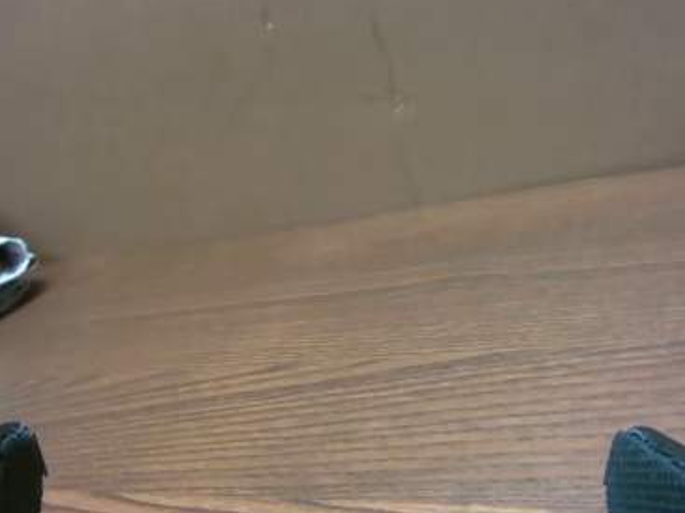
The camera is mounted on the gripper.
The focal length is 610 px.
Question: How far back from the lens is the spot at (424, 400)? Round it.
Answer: 39 cm.

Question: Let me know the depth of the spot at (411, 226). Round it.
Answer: 61 cm.

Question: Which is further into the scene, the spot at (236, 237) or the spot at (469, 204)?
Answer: The spot at (236, 237).

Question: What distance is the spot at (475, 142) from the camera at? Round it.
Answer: 60 cm.

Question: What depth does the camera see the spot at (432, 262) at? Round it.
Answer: 54 cm.

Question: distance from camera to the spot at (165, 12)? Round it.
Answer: 59 cm.

